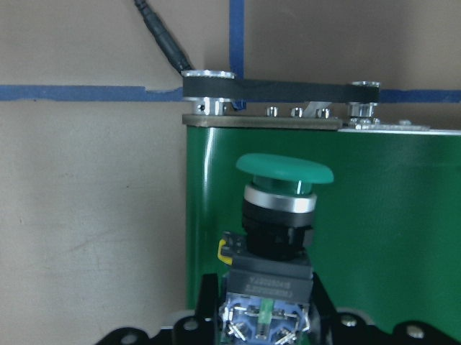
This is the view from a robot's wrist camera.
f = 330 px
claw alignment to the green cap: Right by 0.6 cm; up by 6.0 cm
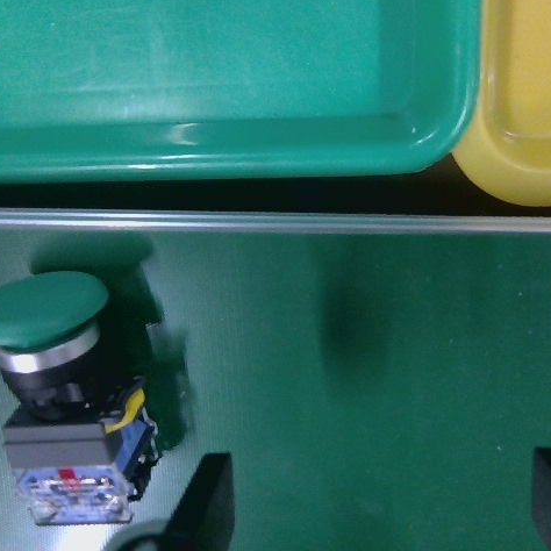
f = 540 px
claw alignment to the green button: Left by 10.2 cm; up by 4.6 cm
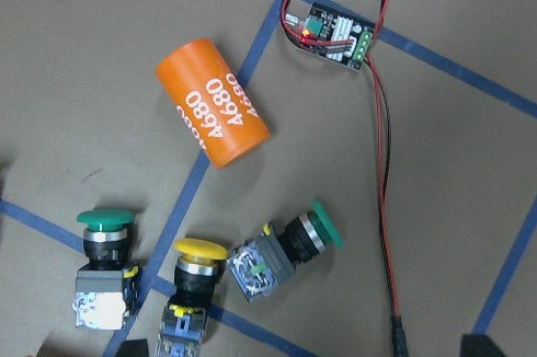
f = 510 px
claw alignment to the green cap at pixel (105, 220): Left by 11.7 cm; up by 0.1 cm
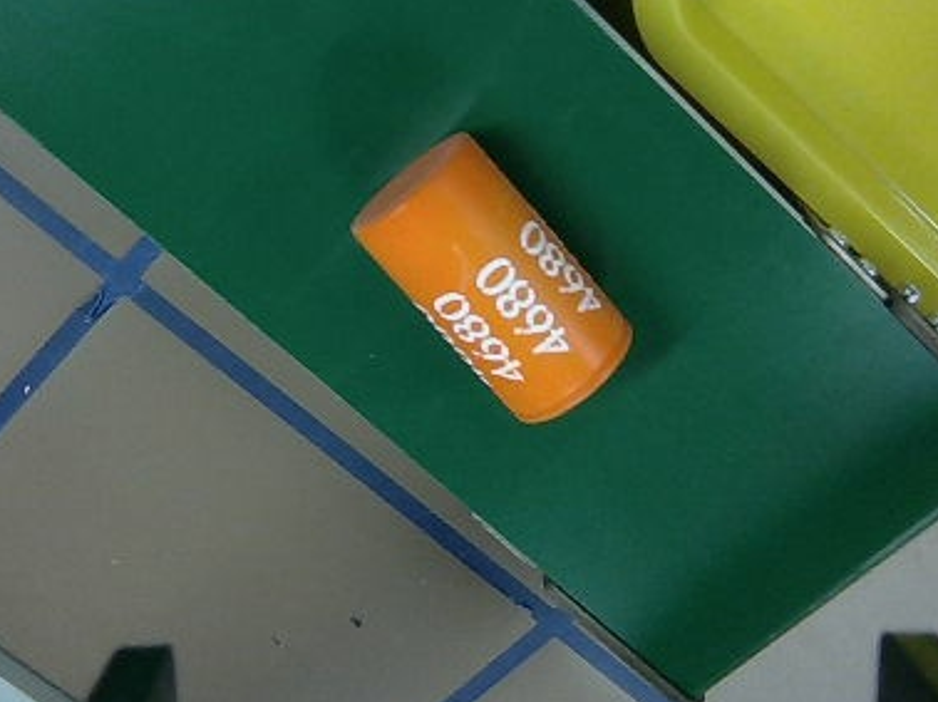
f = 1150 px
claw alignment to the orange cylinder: Left by 0.5 cm; up by 4.2 cm
